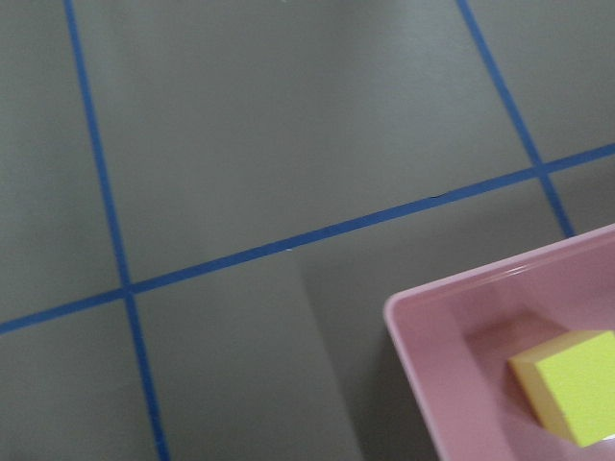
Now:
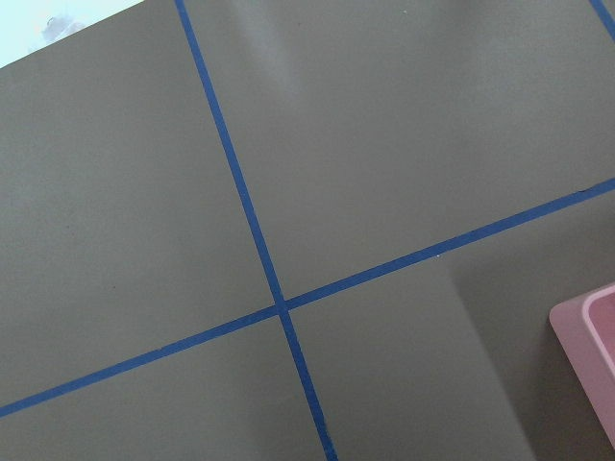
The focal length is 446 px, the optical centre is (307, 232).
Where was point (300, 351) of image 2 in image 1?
[140, 337]
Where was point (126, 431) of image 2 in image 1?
out of view
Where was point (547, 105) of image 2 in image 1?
[412, 109]
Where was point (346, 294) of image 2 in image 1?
[194, 282]
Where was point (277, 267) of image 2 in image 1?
[128, 249]
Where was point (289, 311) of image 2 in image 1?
[135, 295]
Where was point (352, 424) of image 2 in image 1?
[182, 416]
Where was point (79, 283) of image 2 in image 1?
out of view
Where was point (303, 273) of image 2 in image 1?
[154, 257]
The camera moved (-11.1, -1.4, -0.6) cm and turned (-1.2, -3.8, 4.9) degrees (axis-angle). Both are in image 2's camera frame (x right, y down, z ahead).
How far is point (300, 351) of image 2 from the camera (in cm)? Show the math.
Match in image 1: (140, 337)
Lens distortion: small
Corrected for the turn = (140, 337) rotated by (1.2, 3.8, -4.9) degrees = (182, 337)
Disparity in x = 182 - 300 = -118 px
Pixels from centre = 182 - 307 = -125 px
Depth = (focal length * move right - pixels from centre * move ahead) / disparity = (446 * (-11.1) - (-125) * (-0.6)) / (-118) = (-4950.6 - 75) / (-118) = -5025.6 / (-118) = 42.6 cm
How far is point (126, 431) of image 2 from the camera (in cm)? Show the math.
Match in image 1: out of view, so can't triangulate
Depth ~ 44.8 cm
